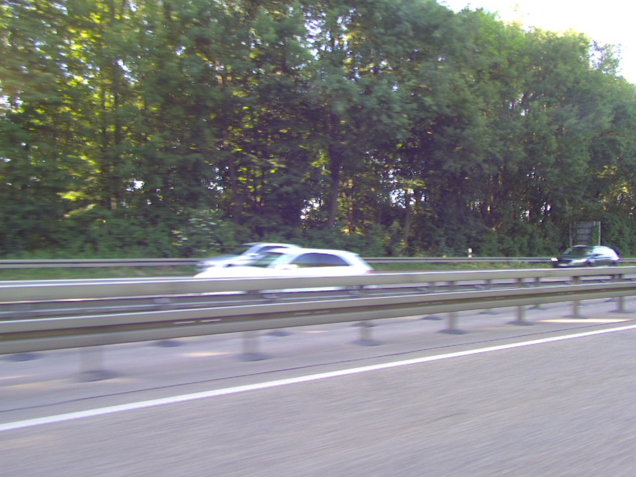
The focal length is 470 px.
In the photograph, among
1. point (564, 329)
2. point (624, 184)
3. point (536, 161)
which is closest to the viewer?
point (564, 329)

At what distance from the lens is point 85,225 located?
2112 cm

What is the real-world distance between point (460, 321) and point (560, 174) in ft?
104

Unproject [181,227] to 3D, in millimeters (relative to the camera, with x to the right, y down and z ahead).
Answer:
(-6850, -530, 23094)

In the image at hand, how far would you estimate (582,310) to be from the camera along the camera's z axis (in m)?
11.3

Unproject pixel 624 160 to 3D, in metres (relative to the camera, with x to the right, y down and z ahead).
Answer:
(26.53, -6.50, 43.45)

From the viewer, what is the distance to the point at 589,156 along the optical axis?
39.2 metres

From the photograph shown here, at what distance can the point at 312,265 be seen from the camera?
11.9 m

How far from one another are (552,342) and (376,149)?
86.8ft

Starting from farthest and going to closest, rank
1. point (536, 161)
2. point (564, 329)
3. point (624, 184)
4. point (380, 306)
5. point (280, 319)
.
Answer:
point (624, 184)
point (536, 161)
point (564, 329)
point (380, 306)
point (280, 319)

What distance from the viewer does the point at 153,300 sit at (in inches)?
293

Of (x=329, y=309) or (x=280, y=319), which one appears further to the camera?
(x=329, y=309)

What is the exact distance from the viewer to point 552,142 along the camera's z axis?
34.7 m

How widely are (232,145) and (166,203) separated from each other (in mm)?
6203

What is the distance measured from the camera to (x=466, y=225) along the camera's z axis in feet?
119

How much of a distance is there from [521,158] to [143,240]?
26.2 meters

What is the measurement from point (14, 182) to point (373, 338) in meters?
17.9

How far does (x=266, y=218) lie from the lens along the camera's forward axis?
27740 mm

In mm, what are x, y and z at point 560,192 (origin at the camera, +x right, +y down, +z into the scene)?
(20086, -3693, 41105)

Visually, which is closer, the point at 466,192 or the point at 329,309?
the point at 329,309

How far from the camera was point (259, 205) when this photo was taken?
105 feet

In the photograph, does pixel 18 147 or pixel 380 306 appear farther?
pixel 18 147

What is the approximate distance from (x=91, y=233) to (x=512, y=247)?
32663 mm
